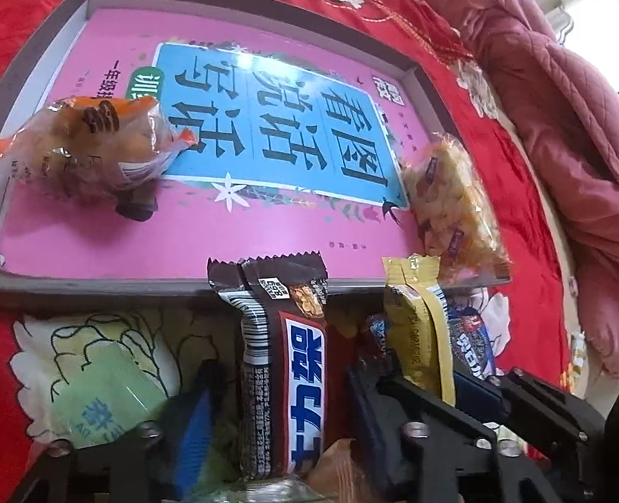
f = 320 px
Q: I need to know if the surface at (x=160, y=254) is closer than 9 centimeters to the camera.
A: no
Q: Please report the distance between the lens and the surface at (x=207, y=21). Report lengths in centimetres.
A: ~18.8 centimeters
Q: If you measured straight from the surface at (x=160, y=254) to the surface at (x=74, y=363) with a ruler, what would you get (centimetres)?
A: ~5.6 centimeters
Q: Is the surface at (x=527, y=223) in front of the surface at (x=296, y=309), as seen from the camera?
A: no
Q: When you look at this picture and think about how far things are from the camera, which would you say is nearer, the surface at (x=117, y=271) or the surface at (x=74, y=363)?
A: the surface at (x=74, y=363)
